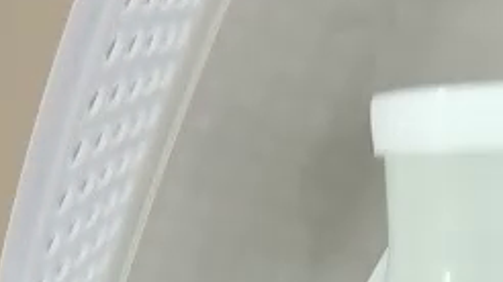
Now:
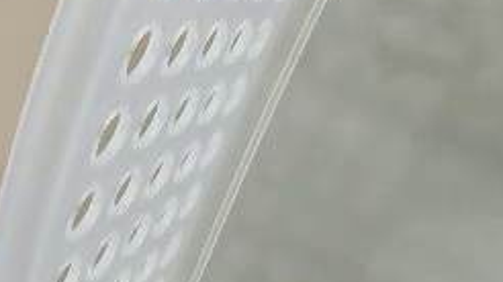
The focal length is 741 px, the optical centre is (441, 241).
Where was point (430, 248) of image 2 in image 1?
[382, 44]
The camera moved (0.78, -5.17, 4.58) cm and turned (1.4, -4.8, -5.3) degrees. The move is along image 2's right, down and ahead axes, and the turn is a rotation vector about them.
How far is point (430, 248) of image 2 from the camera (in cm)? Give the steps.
Same point in image 1: (382, 44)
Lens distortion: small
Without the rotation = (382, 44) rotated by (-1.4, 4.8, 5.3) degrees = (462, 62)
Disparity in y = 62 − 248 = -186 px
Pixels from centre = 62 − 241 = -179 px
Depth = (focal length × move down − pixels from centre × move ahead) ÷ disparity = (741 × (-5.17) − (-179) × 4.58) ÷ (-186) = (-3830.97 − (-819.82)) ÷ (-186) = -3011.15 ÷ (-186) = 16.2 cm
